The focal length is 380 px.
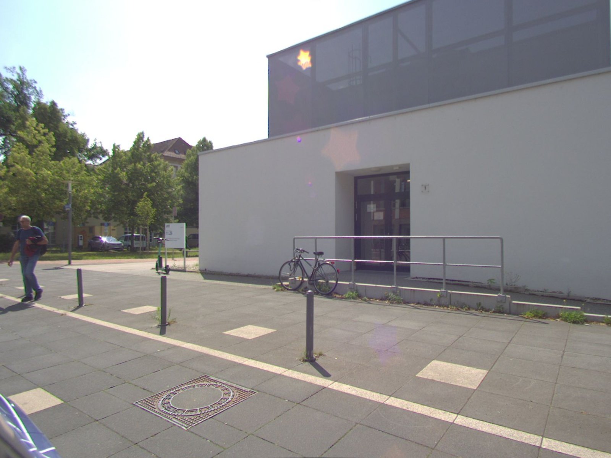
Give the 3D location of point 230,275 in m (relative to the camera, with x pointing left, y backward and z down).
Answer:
(2.54, -13.15, 1.55)

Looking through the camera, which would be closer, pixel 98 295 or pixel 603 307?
pixel 603 307

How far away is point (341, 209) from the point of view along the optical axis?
11098 millimetres

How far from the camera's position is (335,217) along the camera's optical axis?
35.6 feet

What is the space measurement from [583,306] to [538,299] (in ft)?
2.54

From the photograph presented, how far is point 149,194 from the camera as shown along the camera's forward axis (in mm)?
31933

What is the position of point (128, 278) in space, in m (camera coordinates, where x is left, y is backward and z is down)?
(5.93, -12.98, 1.60)

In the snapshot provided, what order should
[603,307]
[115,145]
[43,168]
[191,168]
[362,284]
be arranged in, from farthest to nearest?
[191,168] → [115,145] → [43,168] → [362,284] → [603,307]

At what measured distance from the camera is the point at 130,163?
31.2 metres

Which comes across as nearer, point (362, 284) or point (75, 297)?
point (362, 284)

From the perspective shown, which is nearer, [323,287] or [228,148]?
[323,287]

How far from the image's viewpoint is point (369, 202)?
1140cm

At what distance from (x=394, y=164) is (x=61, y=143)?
39067 mm

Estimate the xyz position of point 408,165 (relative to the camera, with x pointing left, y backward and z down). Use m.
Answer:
(-2.64, -9.62, -1.59)

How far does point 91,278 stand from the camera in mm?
13265

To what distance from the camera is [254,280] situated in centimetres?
1191

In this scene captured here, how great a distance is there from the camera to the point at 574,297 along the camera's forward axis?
7.02 meters

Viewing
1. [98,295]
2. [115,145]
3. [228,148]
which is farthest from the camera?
[115,145]

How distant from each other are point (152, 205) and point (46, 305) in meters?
24.9

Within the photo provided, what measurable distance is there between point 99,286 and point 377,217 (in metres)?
8.79

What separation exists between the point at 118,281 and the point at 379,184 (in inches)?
359

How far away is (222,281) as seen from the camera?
11.8 m

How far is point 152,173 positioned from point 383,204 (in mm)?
24658
